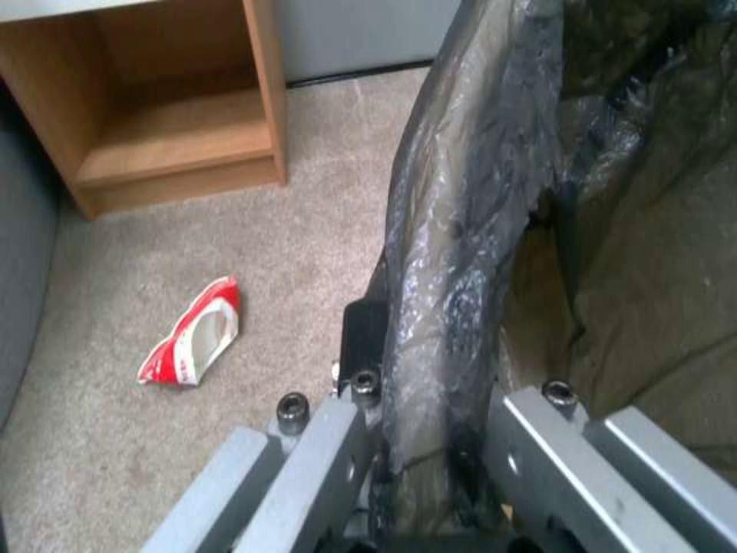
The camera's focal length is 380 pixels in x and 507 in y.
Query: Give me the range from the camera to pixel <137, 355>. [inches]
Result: It's roughly 23.0 inches from the lens.
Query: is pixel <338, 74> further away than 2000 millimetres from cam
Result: nope
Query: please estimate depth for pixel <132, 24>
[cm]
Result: Its depth is about 85.6 centimetres.
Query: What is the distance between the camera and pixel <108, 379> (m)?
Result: It's roughly 0.563 metres from the lens.
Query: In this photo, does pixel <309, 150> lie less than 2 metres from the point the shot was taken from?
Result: yep
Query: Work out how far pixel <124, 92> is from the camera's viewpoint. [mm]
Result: I'd say 890 millimetres.
